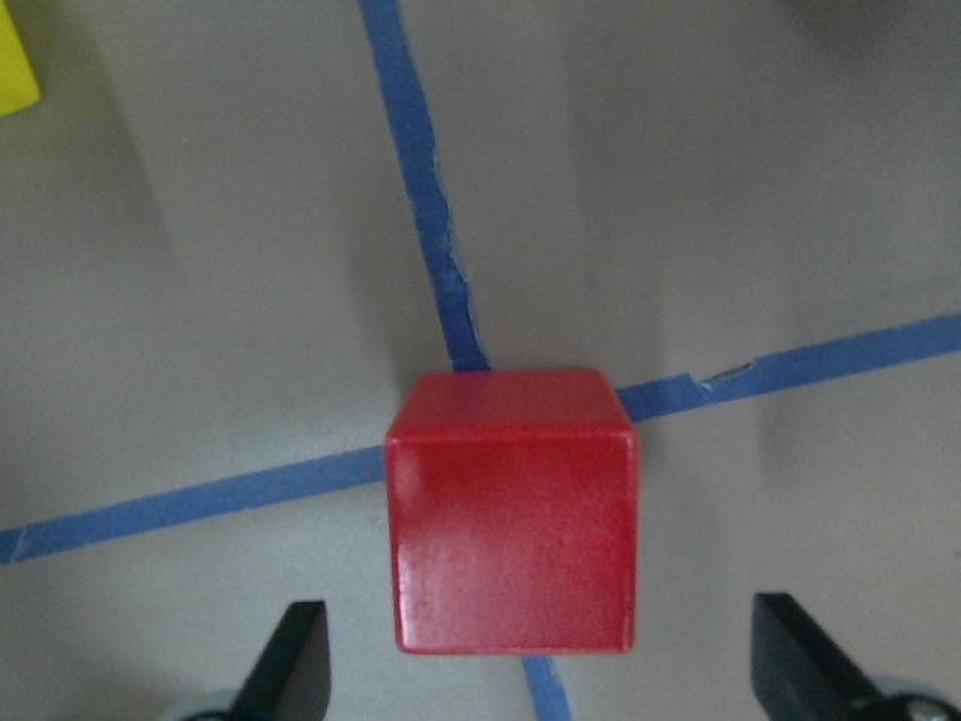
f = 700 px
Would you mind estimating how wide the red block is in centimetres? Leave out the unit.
4.8
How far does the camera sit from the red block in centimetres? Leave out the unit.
13.5
